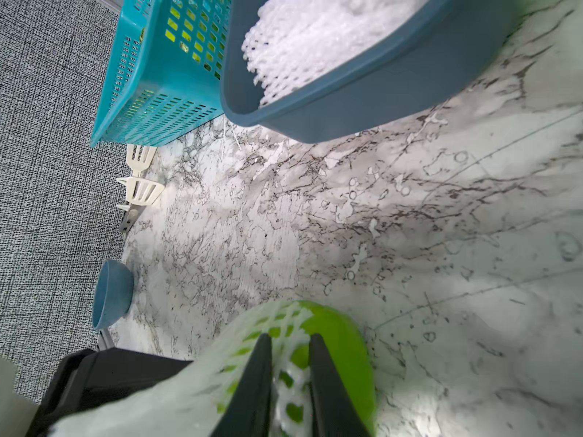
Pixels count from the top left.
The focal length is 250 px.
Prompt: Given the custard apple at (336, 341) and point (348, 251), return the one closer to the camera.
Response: the custard apple at (336, 341)

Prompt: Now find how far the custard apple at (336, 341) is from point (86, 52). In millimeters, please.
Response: 826 millimeters

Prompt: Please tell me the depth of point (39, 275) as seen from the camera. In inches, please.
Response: 21.8 inches

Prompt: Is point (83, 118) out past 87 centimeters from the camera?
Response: nope

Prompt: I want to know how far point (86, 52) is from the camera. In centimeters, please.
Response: 59.2 centimeters

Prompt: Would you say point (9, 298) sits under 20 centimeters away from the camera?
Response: nope

